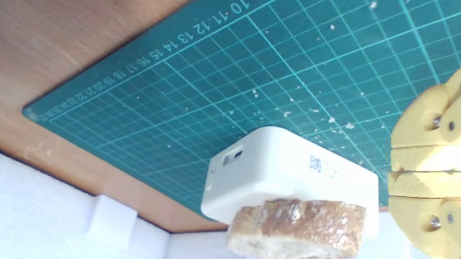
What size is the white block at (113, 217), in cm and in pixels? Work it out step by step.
True span ≈ 7.1 cm
Endpoints: (105, 243), (118, 201)
Span in pixels = √((118 − 105)² + (243 − 201)²) = 44 px
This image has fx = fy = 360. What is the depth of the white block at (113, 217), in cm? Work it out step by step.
Distance = focal length × true span ÷ span in pixels = 360 × 7.1 ÷ 44 = 58.1 cm
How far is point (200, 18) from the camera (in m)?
0.233
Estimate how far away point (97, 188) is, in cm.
56.7
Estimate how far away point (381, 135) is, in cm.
29.9
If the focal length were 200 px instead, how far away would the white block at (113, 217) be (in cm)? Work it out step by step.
Distance = focal length × true span ÷ span in pixels = 200 × 7.1 ÷ 44 = 32.3 cm
